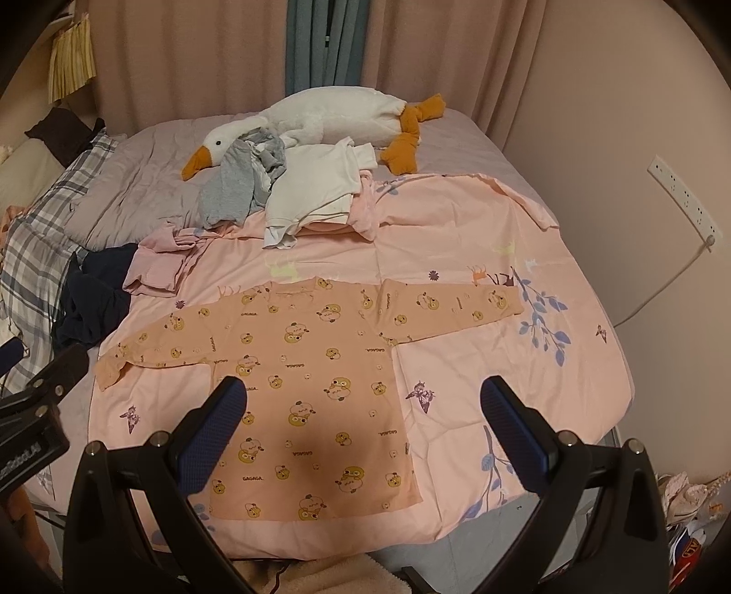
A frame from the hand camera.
**Question:** I'd like to know which is nearer the camera: the surface at (212, 266) or the surface at (291, 405).
**Answer:** the surface at (291, 405)

**Question:** depth from camera for the surface at (200, 359)
Measure in centimetres.
**Answer:** 47.5 centimeters

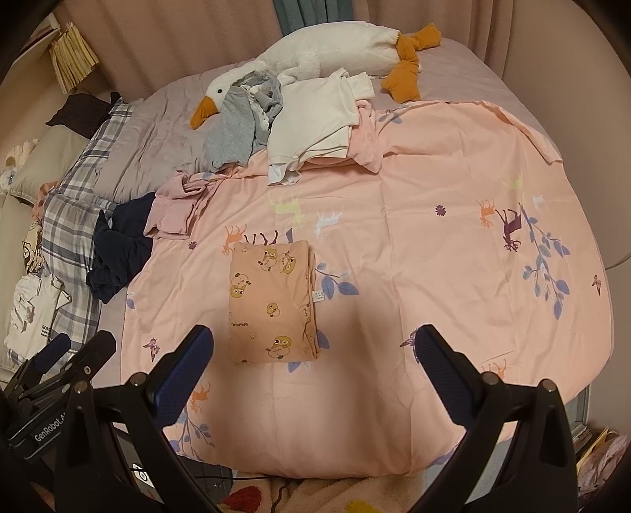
**Question:** I'd like to know which is nearer the camera: the surface at (501, 355) or the surface at (228, 245).
**Answer:** the surface at (501, 355)

**Question:** depth from camera for the surface at (337, 283)
Measure in centimetres.
**Answer:** 45.5 centimeters

